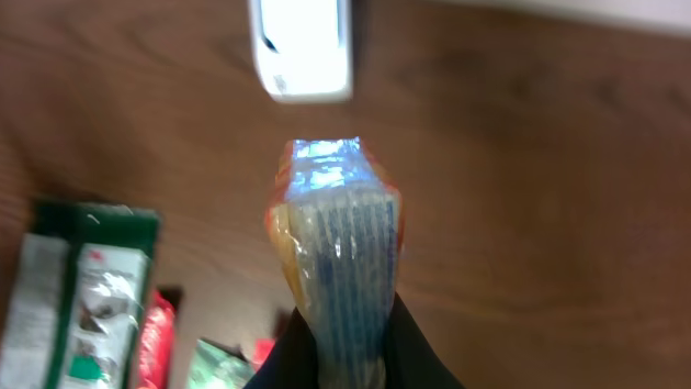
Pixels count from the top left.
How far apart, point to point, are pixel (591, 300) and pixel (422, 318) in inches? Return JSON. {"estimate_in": 7.0}
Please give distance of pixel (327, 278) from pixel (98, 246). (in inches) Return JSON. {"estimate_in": 15.7}
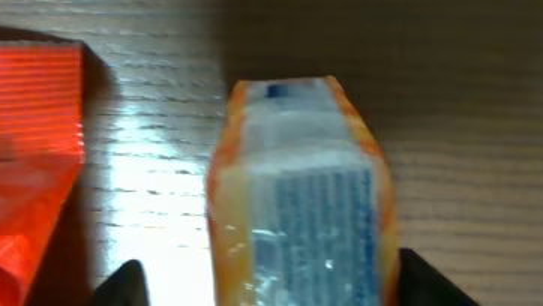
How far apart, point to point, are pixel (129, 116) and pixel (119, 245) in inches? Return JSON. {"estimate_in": 1.4}
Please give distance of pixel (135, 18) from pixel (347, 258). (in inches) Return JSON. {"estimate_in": 2.8}
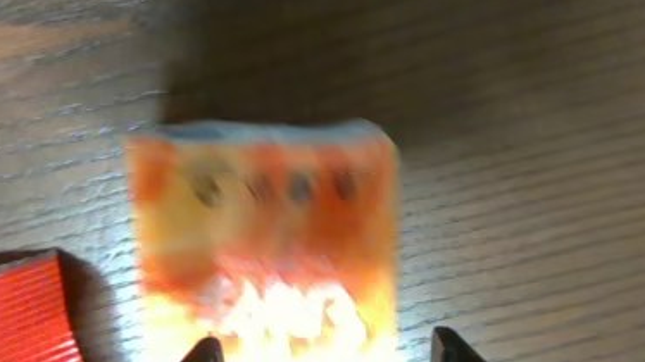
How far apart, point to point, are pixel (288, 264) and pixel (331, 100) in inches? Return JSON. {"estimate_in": 1.6}
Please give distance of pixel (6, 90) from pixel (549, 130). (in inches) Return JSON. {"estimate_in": 4.9}
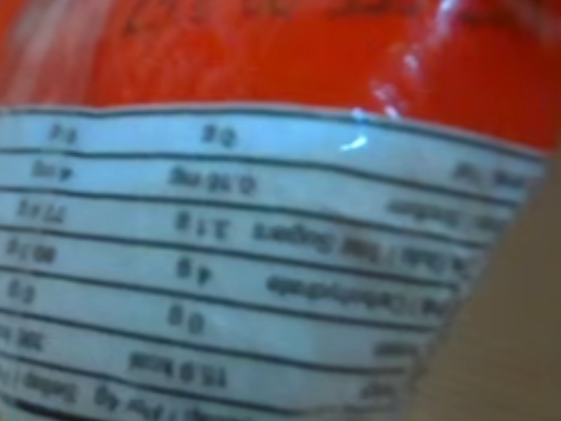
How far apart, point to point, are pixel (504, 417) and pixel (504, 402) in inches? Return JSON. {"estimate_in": 0.2}
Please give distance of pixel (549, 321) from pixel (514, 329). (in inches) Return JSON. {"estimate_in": 0.5}
